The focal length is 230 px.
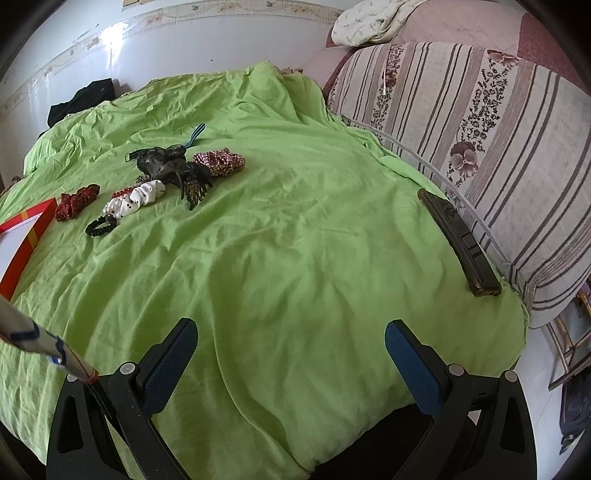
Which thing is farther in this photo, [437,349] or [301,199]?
[301,199]

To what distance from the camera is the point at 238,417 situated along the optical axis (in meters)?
0.114

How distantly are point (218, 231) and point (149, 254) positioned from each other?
79 mm

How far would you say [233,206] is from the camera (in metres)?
0.268

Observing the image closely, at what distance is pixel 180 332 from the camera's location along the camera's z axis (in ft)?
0.289

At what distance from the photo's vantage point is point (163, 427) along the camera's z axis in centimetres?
9.5

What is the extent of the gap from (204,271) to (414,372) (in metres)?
0.170

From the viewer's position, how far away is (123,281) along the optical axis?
16.9 centimetres

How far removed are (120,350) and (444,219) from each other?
354mm

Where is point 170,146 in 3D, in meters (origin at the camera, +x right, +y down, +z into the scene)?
(-0.301, -0.267, 0.456)

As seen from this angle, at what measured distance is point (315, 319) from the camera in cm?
15.6

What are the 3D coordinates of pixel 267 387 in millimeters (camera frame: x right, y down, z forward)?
(-16, 86, 129)

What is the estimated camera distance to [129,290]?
0.162 m

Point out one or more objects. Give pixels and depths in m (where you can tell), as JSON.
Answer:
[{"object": "dark flat bar", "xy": [460, 244], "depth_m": 0.207}, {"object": "red dotted scrunchie", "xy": [76, 207]}, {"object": "white scrunchie", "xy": [144, 196], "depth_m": 0.265}, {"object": "striped floral cushion", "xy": [499, 129]}, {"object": "black hair tie", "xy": [100, 226]}, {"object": "checked scrunchie", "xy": [220, 163], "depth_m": 0.299}]

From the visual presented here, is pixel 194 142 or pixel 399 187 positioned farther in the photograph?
pixel 194 142

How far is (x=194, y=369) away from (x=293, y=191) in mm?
244

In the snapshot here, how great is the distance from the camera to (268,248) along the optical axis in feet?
0.680

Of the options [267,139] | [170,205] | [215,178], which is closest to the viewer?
[170,205]
